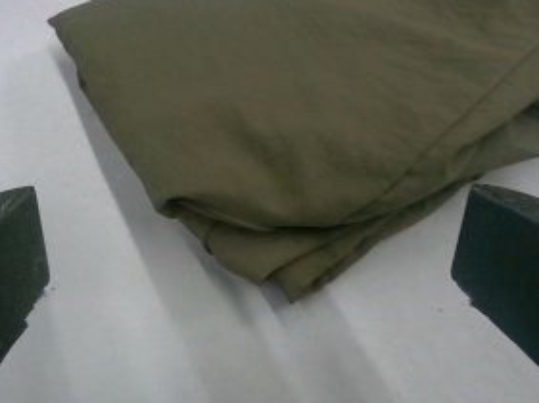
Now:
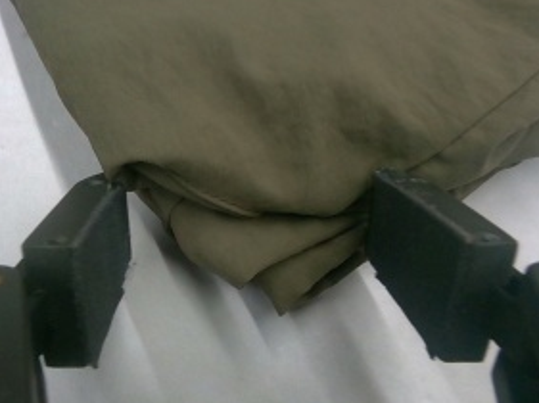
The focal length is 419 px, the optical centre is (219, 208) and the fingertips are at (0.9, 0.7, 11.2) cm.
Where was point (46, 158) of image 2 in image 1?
[114, 202]
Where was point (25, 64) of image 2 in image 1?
[93, 134]
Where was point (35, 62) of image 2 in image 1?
[102, 133]
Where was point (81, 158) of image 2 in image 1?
[138, 200]
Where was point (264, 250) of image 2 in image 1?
[275, 255]
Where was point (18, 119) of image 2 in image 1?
[92, 176]
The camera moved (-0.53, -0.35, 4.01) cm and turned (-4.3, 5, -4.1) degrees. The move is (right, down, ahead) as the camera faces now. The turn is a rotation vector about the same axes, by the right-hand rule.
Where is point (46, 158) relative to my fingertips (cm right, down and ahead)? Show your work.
Same point in image 1: (114, 202)
Lens distortion: small
Corrected for the turn = (114, 202) rotated by (4.3, -5, 4.1) degrees = (75, 161)
Shift in x = 75 - 46 = 29 px
Pixels from centre = 75 - 219 = -144 px
Depth = (focal length * move right - pixels from centre * move ahead) / shift = (419 * (-0.53) - (-144) * 4.01) / 29 = (-222.07 - (-577.44)) / 29 = 355.37 / 29 = 12.3 cm
Right of the camera = (x - centre x) * depth / focal length = (46 - 219) * 12.3 / 419 = -5.1 cm
Down from the camera = (y - centre y) * depth / focal length = (158 - 208) * 12.3 / 419 = -1.5 cm
Offset = (right, down, depth) - fingertips = (-5.1, -1.5, 12.3) - (0.9, 0.7, 11.2) = (-6.0, -2.2, 1.1) cm
Between the fingers? no
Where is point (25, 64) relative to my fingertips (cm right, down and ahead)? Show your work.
Same point in image 1: (93, 134)
Lens distortion: small
Corrected for the turn = (93, 134) rotated by (4.3, -5, 4.1) degrees = (56, 88)
Shift in x = 56 - 25 = 31 px
Pixels from centre = 56 - 219 = -163 px
Depth = (focal length * move right - pixels from centre * move ahead) / shift = (419 * (-0.53) - (-163) * 4.01) / 31 = (-222.07 - (-653.63)) / 31 = 431.56 / 31 = 13.9 cm
Right of the camera = (x - centre x) * depth / focal length = (25 - 219) * 13.9 / 419 = -6.4 cm
Down from the camera = (y - centre y) * depth / focal length = (64 - 208) * 13.9 / 419 = -4.8 cm
Offset = (right, down, depth) - fingertips = (-6.4, -4.8, 13.9) - (0.9, 0.7, 11.2) = (-7.3, -5.5, 2.7) cm
Between the fingers? no
